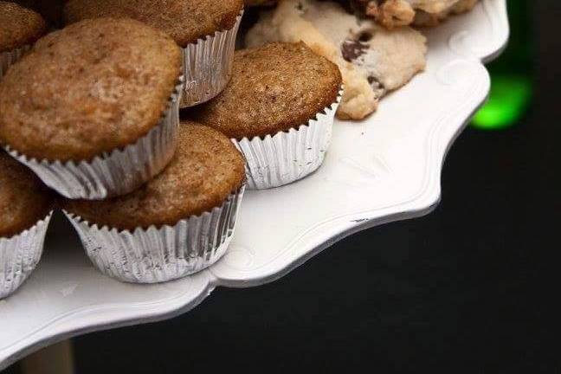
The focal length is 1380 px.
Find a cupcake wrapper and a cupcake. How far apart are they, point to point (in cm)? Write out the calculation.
Cupcake wrapper: pixel (113, 163), depth ≈ 47.9 cm
Cupcake: pixel (167, 214), depth ≈ 49.7 cm
Offset in the image plane ≈ 2.5 cm
Depth offset = 49.7 - 47.9 = 1.8 cm
Straight-line distance = sqrt(offset in the image plane^2 + depth offset^2) = sqrt(2.5^2 + 1.8^2) = 3.1 cm
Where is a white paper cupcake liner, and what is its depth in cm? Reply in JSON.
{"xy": [160, 244], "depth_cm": 50.8}
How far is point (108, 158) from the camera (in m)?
0.48
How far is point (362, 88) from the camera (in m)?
0.58
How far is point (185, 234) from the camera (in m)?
0.51
